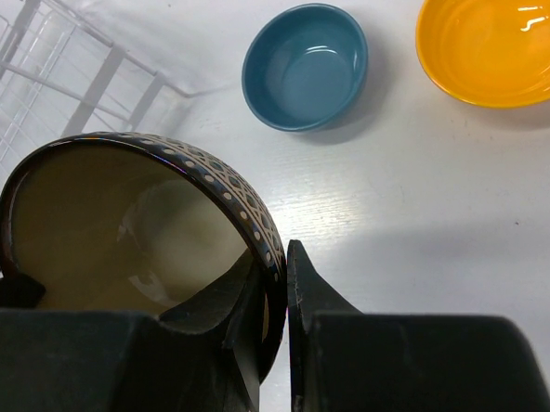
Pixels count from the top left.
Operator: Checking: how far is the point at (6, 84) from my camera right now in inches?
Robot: Around 22.3 inches.
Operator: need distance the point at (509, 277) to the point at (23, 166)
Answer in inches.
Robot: ~12.3 inches
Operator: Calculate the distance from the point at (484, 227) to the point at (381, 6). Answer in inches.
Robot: Looks like 8.9 inches.
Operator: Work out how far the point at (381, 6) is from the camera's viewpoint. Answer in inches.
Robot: It's about 13.4 inches away.
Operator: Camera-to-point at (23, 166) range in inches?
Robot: Roughly 4.8 inches.
